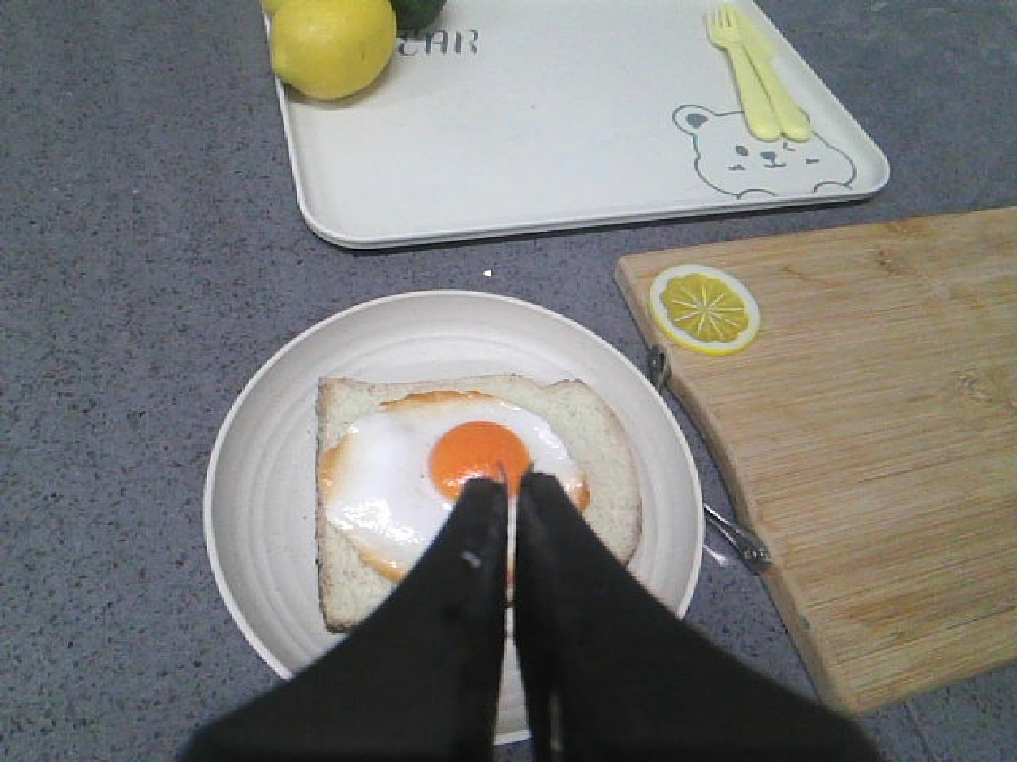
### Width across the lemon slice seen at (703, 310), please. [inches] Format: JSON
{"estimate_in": 2}

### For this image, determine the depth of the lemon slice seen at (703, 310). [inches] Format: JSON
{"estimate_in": 16}

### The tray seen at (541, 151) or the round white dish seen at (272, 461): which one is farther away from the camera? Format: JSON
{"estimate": "tray"}

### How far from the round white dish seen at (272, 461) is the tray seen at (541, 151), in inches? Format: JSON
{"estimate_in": 10}

